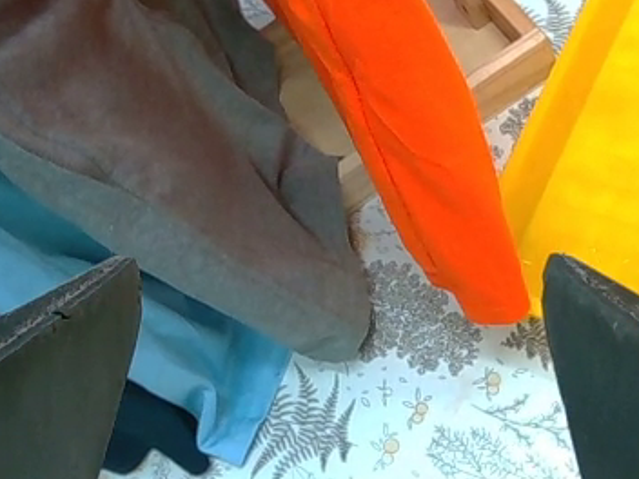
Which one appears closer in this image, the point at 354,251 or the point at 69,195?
the point at 69,195

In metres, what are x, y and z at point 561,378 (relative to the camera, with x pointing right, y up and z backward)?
(0.047, -0.027, -0.139)

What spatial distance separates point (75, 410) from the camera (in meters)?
0.117

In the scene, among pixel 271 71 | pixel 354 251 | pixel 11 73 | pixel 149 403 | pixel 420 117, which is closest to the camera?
pixel 420 117

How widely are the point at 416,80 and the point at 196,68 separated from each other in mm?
337

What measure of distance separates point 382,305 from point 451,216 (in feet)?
0.815

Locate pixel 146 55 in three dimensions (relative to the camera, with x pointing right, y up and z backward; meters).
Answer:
(-0.135, 0.144, -0.553)

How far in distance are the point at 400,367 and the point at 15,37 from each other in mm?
372

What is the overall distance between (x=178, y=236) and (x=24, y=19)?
16.0 cm

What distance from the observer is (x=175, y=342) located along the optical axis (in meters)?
0.557

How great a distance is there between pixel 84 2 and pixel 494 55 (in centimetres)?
37.3

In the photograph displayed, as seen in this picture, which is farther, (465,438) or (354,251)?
(354,251)

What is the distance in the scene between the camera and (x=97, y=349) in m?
0.126

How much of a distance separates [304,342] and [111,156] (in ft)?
0.700

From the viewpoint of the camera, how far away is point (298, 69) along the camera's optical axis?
770mm

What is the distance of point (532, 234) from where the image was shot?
22.63 inches

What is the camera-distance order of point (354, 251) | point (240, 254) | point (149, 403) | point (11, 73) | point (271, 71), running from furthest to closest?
point (271, 71)
point (354, 251)
point (149, 403)
point (240, 254)
point (11, 73)

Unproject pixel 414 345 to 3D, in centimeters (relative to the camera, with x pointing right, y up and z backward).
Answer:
(7.8, -8.6, -58.9)

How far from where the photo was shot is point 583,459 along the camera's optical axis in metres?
0.126

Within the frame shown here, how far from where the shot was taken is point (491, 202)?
1.227 ft

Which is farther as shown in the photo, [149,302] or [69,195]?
[149,302]

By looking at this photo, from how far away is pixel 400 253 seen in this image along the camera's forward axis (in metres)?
0.630

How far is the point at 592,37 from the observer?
22.82 inches
